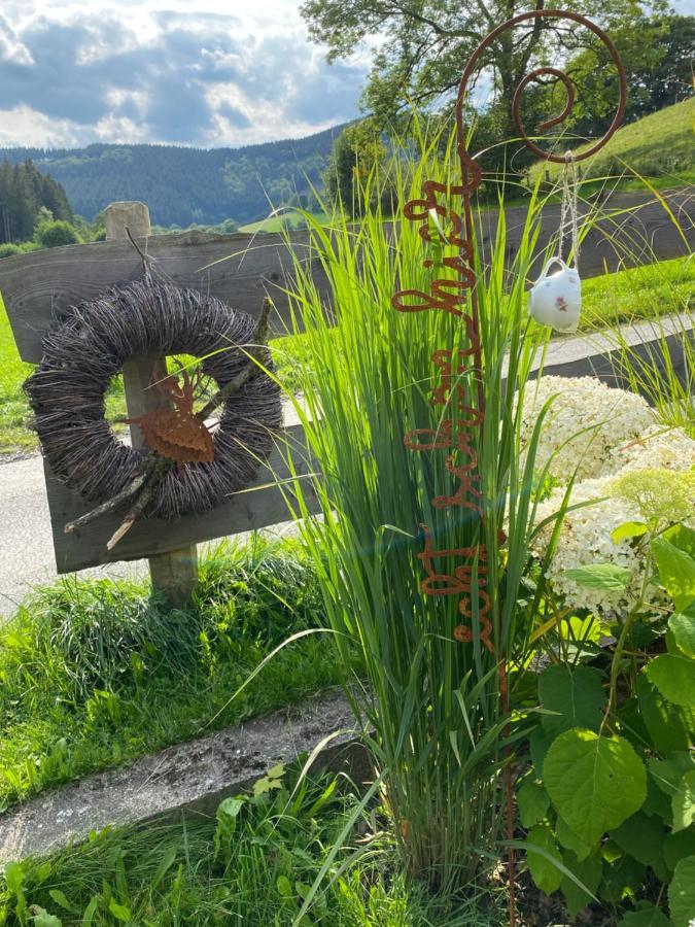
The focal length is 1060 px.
The physical width of the twig wreath comes out to 0.6 metres.
The width across the metal spiral ornament works out to 0.3 metres.
From the lens, the hanging white mug is about 1.6 metres away.
